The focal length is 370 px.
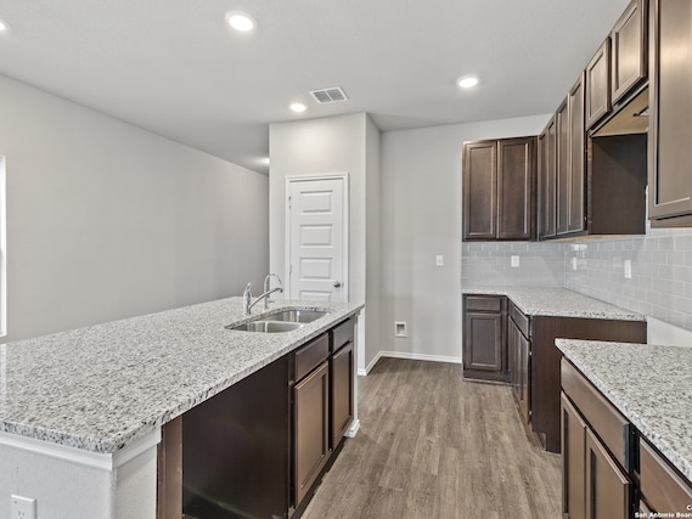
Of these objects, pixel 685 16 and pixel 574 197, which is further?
pixel 574 197

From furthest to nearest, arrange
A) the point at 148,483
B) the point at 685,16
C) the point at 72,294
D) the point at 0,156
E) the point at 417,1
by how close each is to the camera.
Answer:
1. the point at 72,294
2. the point at 0,156
3. the point at 417,1
4. the point at 685,16
5. the point at 148,483

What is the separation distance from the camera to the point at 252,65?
295 cm

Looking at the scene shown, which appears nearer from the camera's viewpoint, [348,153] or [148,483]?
[148,483]

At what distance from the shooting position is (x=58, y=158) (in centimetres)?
361

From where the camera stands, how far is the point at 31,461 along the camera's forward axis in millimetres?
860

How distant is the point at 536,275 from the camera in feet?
13.1

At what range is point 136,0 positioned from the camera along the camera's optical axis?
7.21 ft

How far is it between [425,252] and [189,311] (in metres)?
2.85

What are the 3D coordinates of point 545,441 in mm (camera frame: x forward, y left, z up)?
(2403, -1306, -1192)

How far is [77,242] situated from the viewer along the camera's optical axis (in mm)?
3774

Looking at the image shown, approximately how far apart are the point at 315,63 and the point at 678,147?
246 cm

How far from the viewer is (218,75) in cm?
314

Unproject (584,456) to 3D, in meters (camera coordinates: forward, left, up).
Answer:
(1.29, -0.84, -0.69)

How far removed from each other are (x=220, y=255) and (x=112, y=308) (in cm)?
207

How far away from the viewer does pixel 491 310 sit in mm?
3552

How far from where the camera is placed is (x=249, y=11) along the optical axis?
89.6 inches

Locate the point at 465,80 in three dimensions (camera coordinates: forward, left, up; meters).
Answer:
(3.17, -1.03, 1.54)

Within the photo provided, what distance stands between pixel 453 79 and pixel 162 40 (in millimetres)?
2273

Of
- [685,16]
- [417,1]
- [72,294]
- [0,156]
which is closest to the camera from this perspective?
[685,16]

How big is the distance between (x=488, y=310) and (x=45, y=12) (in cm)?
403

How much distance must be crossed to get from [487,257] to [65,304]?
4406 mm

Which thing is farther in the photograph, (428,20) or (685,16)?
(428,20)
